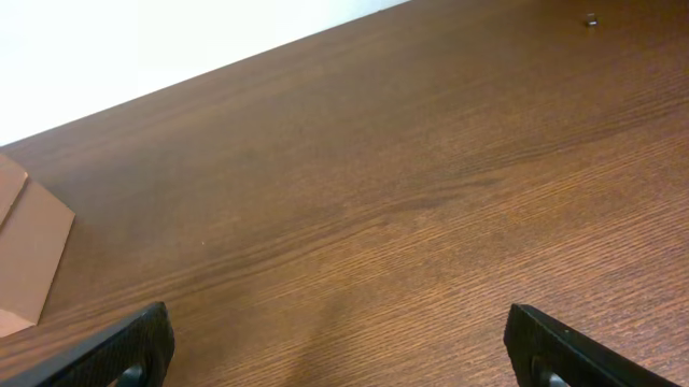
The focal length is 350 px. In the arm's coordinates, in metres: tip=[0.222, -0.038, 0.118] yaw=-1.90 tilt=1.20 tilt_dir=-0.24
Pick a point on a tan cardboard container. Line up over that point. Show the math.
Tan cardboard container: pixel (37, 218)
Spot straight below the gripper: below the picture
Offset right in the picture ≈ -0.316 m
Offset up in the picture ≈ 0.161 m
Picture right, in the arm's axes = (cos(yaw), sin(yaw)) = (cos(-1.90), sin(-1.90)) = (-0.323, -0.946)
Picture up, in the arm's axes = (-sin(yaw), cos(yaw)) = (0.946, -0.323)
Move = offset right * picture right + offset up * picture up = -0.316 * (-0.323, -0.946) + 0.161 * (0.946, -0.323) = (0.254, 0.247) m
Goal = tip + move = (0.222, -0.038) + (0.254, 0.247) = (0.476, 0.209) m
Length of the move = sqrt(0.254^2 + 0.247^2) = 0.354 m
Lined up before the move (within 0.02 m)? 0.354 >= 0.02, so no
